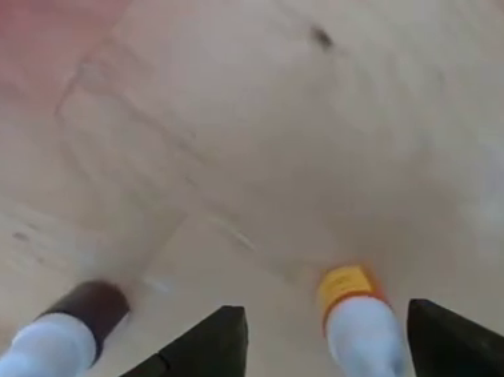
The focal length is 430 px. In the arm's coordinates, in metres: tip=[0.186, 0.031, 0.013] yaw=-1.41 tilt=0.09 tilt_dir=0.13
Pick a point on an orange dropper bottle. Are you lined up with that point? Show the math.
Orange dropper bottle: at (359, 332)
Spot straight below the gripper: (329, 314)
Gap right in the image ≈ 0.006 m
Gap up in the image ≈ 0.000 m
Image right, in the arm's axes = (cos(yaw), sin(yaw)) = (cos(-1.41), sin(-1.41)) = (0.160, -0.987)
Image up, in the arm's axes = (-sin(yaw), cos(yaw)) = (0.987, 0.160)
Move = gap right × image right + gap up × image up = 0.006 × (0.160, -0.987) + 0.000 × (0.987, 0.160) = (0.001, -0.006) m
Goal = tip + move = (0.186, 0.031) + (0.001, -0.006) = (0.187, 0.025) m
Distance to move = √(0.001² + (-0.006)²) = 0.006 m
Lined up (within 0.02 m)? 0.006 < 0.02, so yes
